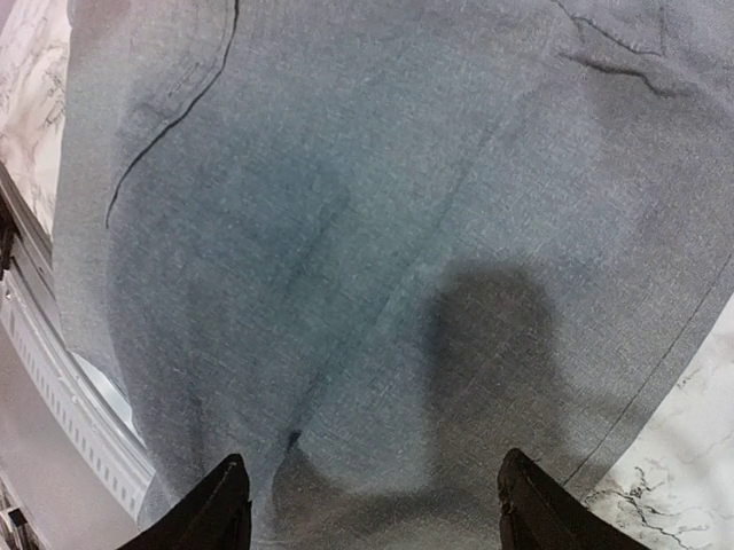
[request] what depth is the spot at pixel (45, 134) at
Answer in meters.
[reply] 0.212 meters
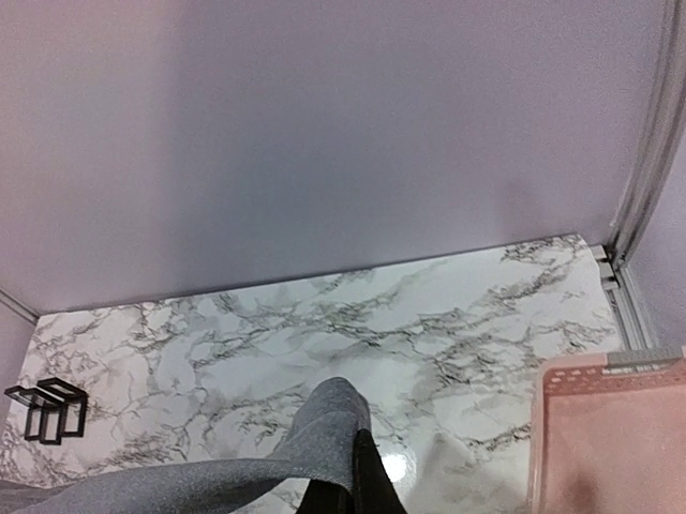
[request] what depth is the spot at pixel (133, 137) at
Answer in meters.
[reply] 0.308 meters
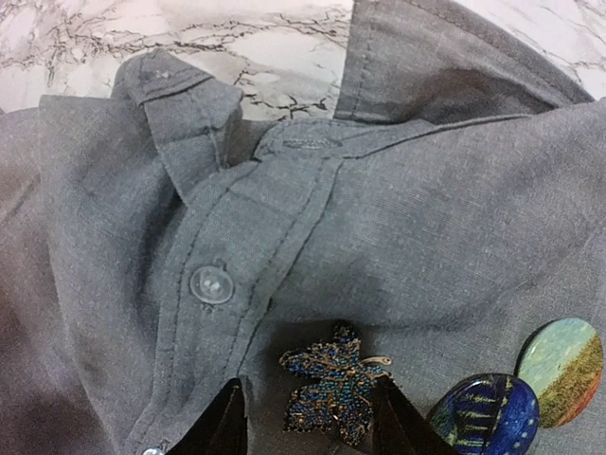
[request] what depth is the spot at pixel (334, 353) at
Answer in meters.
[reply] 0.095 meters
